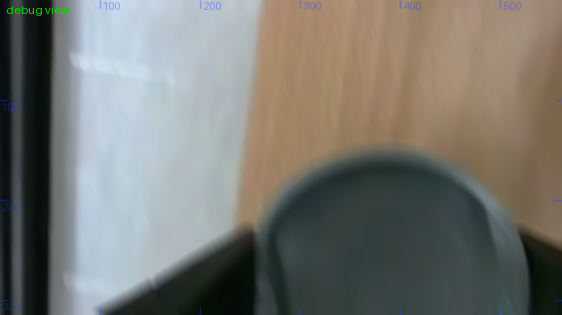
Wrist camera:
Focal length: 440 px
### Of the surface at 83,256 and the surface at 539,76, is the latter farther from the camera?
no

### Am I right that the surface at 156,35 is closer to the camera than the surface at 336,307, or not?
no

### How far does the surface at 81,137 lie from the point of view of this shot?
26.1 cm

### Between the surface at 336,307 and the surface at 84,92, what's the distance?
20.6 cm

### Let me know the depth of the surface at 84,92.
25.6 cm

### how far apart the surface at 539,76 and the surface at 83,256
26.2 cm

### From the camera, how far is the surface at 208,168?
24.6 cm

